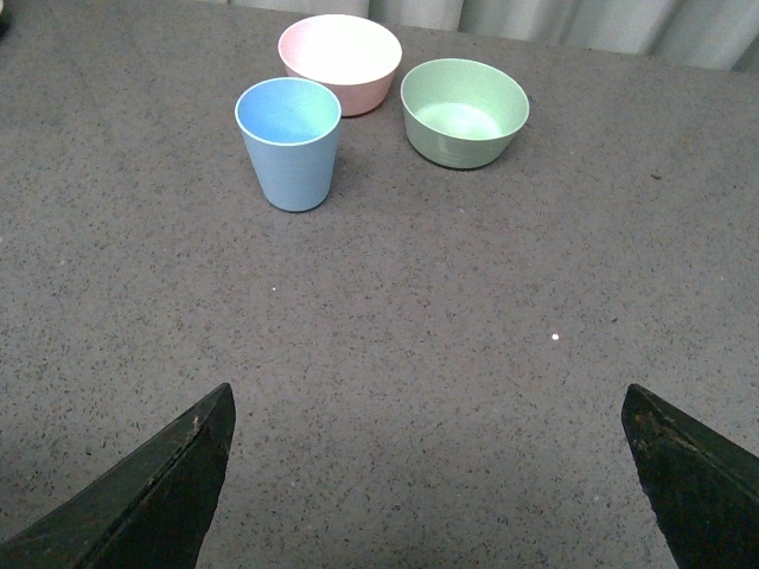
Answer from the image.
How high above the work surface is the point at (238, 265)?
~0.0cm

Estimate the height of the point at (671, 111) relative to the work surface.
~0.0cm

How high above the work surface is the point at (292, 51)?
~3.0cm

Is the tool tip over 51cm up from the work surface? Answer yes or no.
No

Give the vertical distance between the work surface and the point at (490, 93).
~2.8cm

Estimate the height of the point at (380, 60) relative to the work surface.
~2.1cm

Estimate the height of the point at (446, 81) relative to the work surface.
~2.8cm

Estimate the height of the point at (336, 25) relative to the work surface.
~3.6cm

